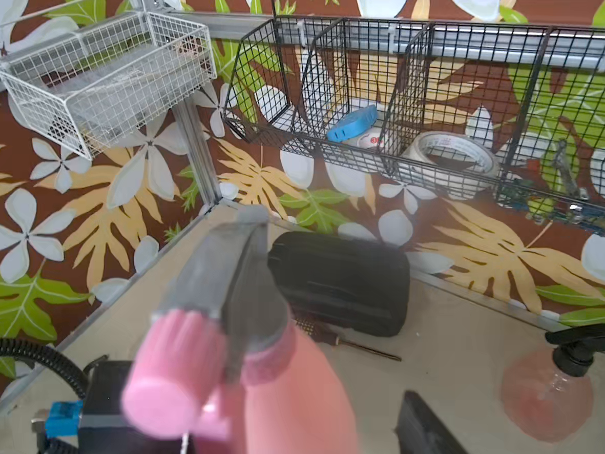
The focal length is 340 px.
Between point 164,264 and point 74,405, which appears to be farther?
point 164,264

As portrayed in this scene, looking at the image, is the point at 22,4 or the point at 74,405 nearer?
the point at 74,405

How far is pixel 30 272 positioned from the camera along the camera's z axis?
1.884ft

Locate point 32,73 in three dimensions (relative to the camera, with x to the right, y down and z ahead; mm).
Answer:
(-388, -206, 471)

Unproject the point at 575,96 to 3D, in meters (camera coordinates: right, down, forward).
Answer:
(0.297, -0.134, 0.386)

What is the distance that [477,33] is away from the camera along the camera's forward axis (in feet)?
1.21

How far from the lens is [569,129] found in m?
0.41

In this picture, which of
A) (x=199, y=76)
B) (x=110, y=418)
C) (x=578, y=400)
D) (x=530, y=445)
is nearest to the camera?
(x=110, y=418)

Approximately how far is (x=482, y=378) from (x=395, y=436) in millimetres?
152

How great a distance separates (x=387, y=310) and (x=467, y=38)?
1.140ft

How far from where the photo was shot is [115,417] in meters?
0.14

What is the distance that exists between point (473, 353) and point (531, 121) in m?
0.32

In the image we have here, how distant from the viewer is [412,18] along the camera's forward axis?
0.42m

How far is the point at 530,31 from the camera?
34.7 cm

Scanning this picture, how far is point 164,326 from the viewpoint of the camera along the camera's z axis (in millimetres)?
65

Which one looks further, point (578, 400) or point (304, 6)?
point (304, 6)

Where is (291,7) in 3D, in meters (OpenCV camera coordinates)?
(-0.017, -0.296, 0.488)

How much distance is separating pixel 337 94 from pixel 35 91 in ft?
1.35

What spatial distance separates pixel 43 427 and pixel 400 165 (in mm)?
350

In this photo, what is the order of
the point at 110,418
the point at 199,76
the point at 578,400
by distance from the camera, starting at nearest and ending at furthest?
the point at 110,418 < the point at 578,400 < the point at 199,76

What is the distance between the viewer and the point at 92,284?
68.5cm

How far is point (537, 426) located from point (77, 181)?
77.3cm

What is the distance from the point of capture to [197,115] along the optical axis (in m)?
0.76
